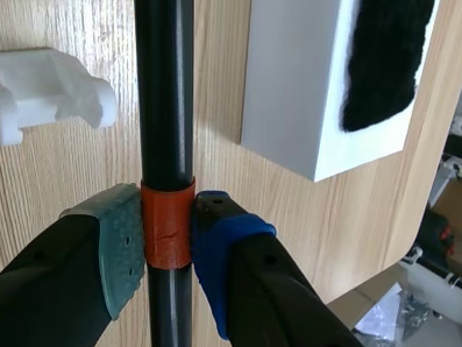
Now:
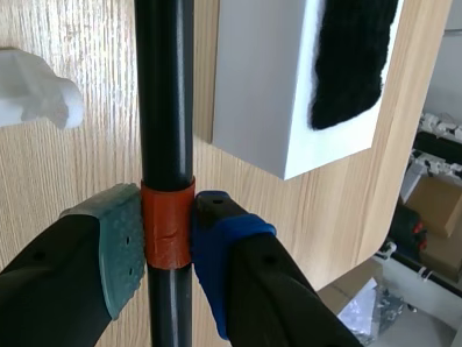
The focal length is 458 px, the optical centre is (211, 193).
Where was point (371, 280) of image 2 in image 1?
[396, 285]
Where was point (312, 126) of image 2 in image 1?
[343, 128]
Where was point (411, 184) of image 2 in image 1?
[439, 188]
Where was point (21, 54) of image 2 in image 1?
[56, 54]
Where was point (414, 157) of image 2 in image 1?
[443, 161]
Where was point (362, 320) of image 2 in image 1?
[385, 326]
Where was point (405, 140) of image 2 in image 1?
[436, 143]
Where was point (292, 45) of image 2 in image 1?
[325, 46]
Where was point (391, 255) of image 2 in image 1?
[417, 260]
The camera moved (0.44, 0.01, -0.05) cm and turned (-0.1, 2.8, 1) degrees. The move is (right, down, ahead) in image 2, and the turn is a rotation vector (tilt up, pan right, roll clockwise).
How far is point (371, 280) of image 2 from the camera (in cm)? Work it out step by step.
Match in image 1: (396, 285)
Lens distortion: small
Corrected for the turn = (396, 285) rotated by (0.1, -2.8, -1) degrees = (372, 280)
Disparity in x = 372 - 371 = 1 px, too small to triangulate
Depth ≈ 195.0 cm
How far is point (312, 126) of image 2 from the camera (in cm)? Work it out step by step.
Match in image 1: (343, 128)
Lens distortion: small
Corrected for the turn = (343, 128) rotated by (0.1, -2.8, -1) degrees = (318, 126)
Disparity in x = 318 - 312 = 6 px, too small to triangulate
Depth ≈ 30.8 cm
